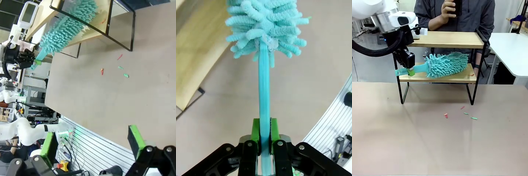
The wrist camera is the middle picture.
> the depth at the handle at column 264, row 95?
11.7 centimeters
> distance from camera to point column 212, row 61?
20.5 centimeters
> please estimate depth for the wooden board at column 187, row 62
19.7 centimeters
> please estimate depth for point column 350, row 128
70.5 centimeters
